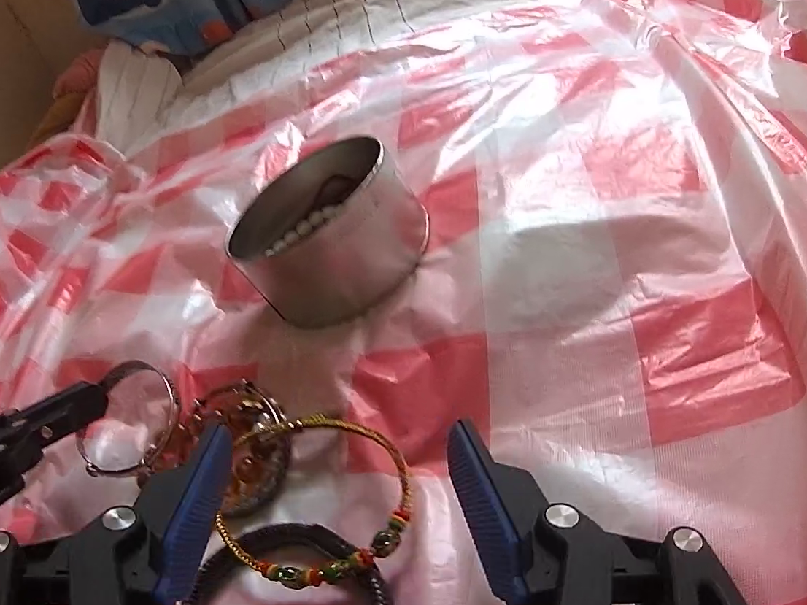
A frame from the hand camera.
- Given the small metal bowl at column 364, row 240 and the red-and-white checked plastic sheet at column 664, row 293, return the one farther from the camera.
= small metal bowl
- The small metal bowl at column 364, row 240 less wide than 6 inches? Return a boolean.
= true
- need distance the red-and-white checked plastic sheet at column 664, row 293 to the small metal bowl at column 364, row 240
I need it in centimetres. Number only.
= 12.6
